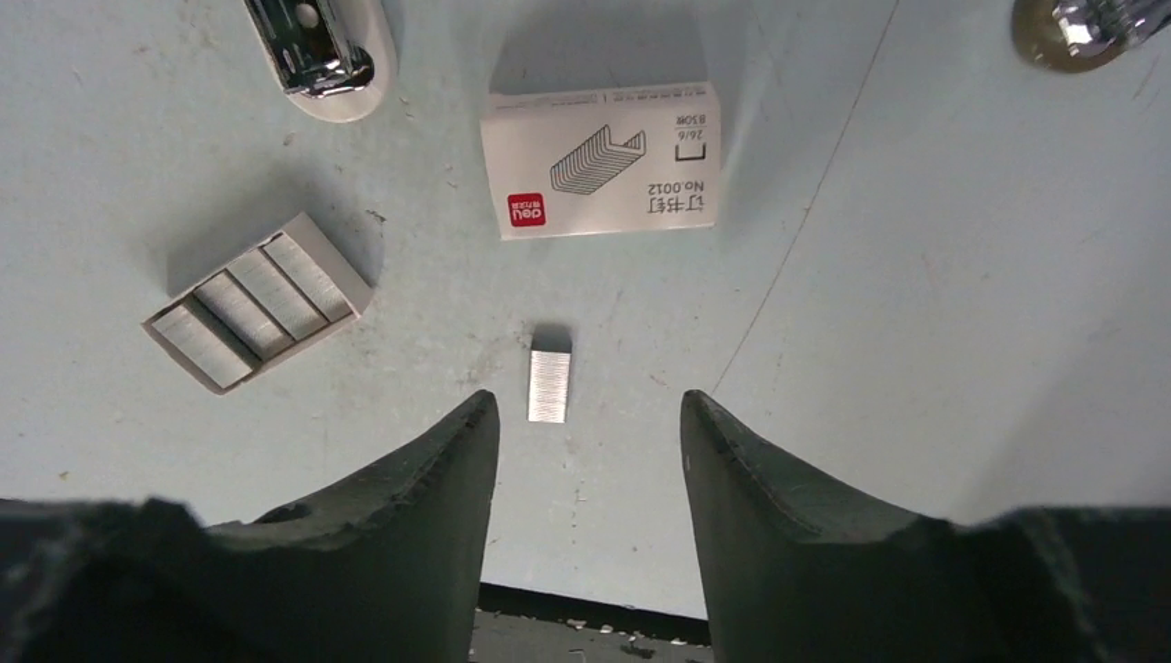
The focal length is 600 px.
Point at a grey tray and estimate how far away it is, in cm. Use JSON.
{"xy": [257, 303], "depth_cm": 16.5}
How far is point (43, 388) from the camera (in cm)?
18.7
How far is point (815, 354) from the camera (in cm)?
18.4
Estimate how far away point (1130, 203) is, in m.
0.160
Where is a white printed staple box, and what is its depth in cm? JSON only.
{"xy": [602, 162], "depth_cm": 13.6}
